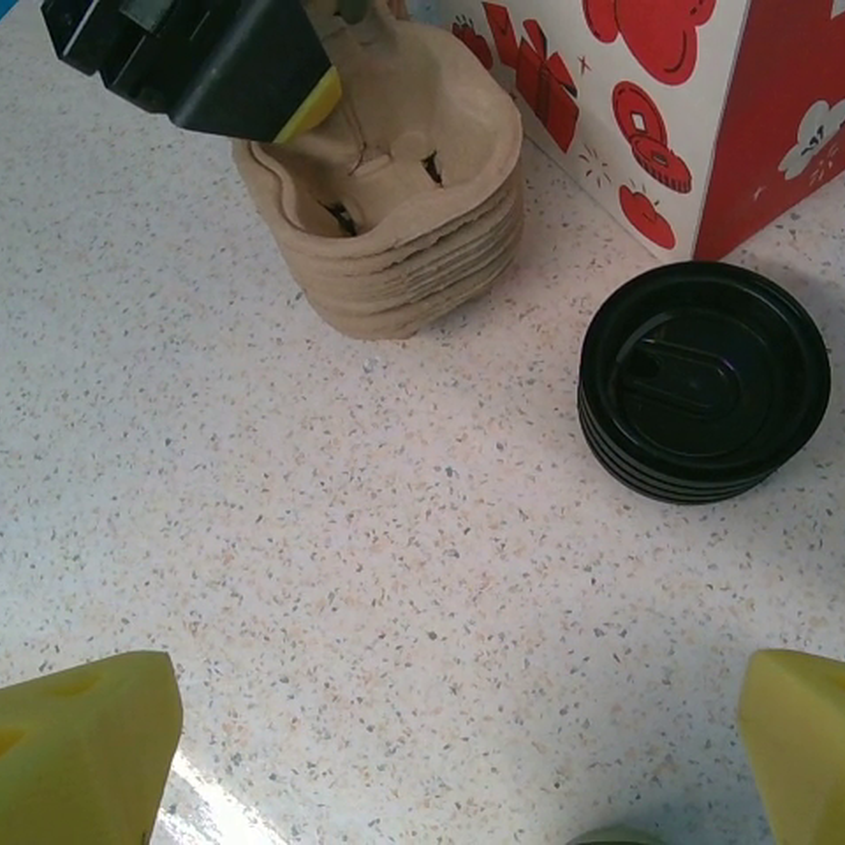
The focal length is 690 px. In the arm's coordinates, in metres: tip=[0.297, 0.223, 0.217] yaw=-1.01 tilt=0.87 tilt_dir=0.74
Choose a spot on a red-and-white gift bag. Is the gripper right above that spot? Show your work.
Red-and-white gift bag: at (698, 115)
Where the gripper would land: (560, 705)
Gap right in the image ≈ 0.068 m
Gap up in the image ≈ 0.192 m
Image right, in the arm's axes = (cos(yaw), sin(yaw)) = (cos(-1.01), sin(-1.01)) = (0.532, -0.847)
Image up, in the arm's axes = (-sin(yaw), cos(yaw)) = (0.847, 0.532)
Move = gap right × image right + gap up × image up = 0.068 × (0.532, -0.847) + 0.192 × (0.847, 0.532) = (0.199, 0.045) m
New position = tip + move = (0.297, 0.223) + (0.199, 0.045) = (0.496, 0.268) m
Distance to move = √(0.199² + 0.045²) = 0.204 m
Lined up (within 0.02 m)? 0.204 ≥ 0.02, so no
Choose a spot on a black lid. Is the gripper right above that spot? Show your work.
Black lid: at (705, 361)
Where the gripper would land: (560, 705)
Gap right in the image ≈ 0.068 m
Gap up in the image ≈ 0.127 m
Image right, in the arm's axes = (cos(yaw), sin(yaw)) = (cos(-1.01), sin(-1.01)) = (0.532, -0.847)
Image up, in the arm's axes = (-sin(yaw), cos(yaw)) = (0.847, 0.532)
Move = gap right × image right + gap up × image up = 0.068 × (0.532, -0.847) + 0.127 × (0.847, 0.532) = (0.144, 0.010) m
New position = tip + move = (0.297, 0.223) + (0.144, 0.010) = (0.441, 0.233) m
Distance to move = √(0.144² + 0.010²) = 0.144 m
Lined up (within 0.02 m)? 0.144 ≥ 0.02, so no
